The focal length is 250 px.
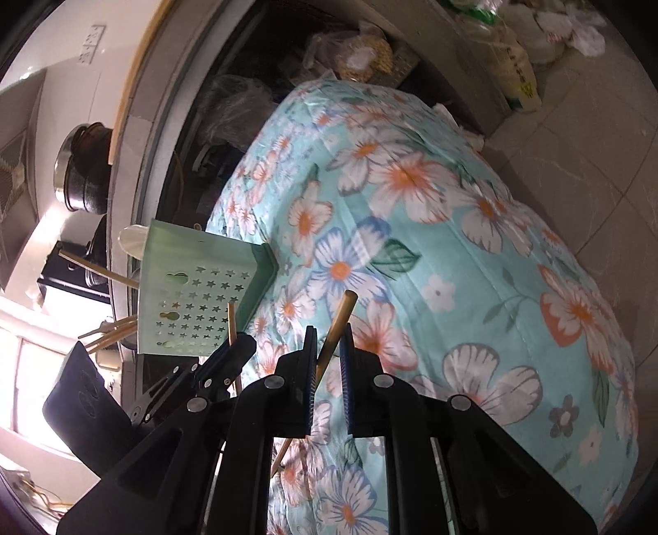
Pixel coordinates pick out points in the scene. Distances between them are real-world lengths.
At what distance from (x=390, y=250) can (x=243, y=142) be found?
0.618 metres

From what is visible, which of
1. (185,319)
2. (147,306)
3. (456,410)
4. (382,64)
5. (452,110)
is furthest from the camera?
(452,110)

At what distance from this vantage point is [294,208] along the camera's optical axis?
22.6 centimetres

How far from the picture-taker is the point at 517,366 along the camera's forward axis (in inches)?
2.99

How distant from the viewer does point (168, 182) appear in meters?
0.820

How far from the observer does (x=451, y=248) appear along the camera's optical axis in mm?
111

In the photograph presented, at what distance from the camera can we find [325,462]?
14.4 cm

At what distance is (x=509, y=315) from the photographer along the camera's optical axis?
85mm

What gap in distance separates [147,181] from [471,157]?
548 millimetres

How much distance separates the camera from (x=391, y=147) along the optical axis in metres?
0.163

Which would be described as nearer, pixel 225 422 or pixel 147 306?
pixel 225 422

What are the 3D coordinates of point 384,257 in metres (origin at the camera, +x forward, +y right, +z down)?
(0.136, 0.032, -0.008)

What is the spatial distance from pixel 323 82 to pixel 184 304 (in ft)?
1.216

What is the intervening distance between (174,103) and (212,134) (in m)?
0.185

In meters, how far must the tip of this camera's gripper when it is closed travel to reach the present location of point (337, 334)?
0.022

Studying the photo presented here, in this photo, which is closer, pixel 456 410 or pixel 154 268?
pixel 456 410

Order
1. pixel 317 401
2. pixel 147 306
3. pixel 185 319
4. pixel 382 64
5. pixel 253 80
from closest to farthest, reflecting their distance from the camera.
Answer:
pixel 317 401, pixel 147 306, pixel 185 319, pixel 382 64, pixel 253 80

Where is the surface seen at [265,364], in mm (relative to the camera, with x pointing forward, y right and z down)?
(239, -62, 93)

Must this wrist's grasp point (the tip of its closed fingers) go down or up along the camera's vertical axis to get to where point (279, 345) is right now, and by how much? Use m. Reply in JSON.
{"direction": "down", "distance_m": 0.031}

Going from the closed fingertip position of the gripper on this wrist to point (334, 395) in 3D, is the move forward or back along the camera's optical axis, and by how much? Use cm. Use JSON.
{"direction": "forward", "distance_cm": 2.5}

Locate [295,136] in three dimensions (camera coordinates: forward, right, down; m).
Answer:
(0.276, -0.038, -0.165)

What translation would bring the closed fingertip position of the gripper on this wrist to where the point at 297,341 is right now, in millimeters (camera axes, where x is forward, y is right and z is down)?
(72, -25, 21)

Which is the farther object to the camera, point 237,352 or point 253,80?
point 253,80

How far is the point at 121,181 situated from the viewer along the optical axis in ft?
1.170

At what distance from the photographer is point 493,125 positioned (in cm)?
50.4

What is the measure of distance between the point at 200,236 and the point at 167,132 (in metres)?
0.295

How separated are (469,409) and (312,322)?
139 mm
